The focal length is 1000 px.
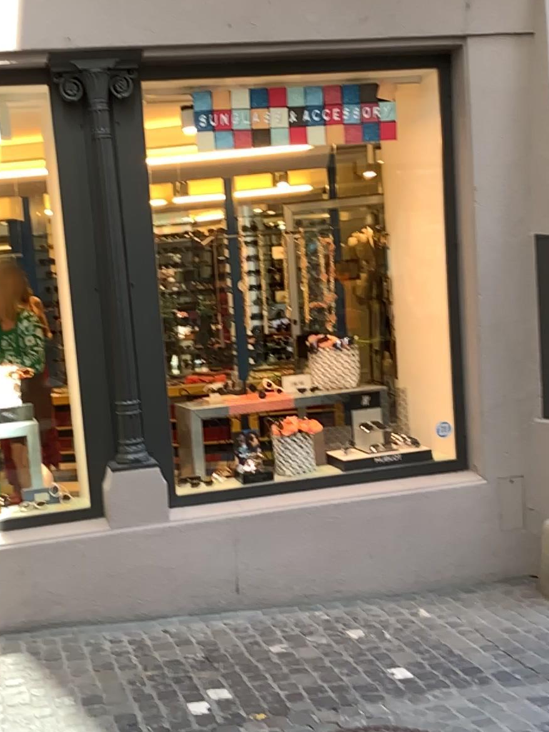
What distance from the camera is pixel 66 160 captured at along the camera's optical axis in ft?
15.8

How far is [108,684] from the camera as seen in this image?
4.20 metres

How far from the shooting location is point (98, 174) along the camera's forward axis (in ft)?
15.8

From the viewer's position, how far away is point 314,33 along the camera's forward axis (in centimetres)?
499

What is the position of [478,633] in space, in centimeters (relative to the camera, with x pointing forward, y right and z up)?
(477, 96, -127)

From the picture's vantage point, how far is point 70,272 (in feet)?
16.1

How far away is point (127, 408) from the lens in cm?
495

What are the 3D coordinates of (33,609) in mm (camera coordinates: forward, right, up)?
(4861, -1191, -1207)

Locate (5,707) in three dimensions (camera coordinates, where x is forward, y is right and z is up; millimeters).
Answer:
(3989, -1096, -1396)

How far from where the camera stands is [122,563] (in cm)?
492

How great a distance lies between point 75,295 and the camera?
4900 mm

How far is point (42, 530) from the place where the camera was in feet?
15.9
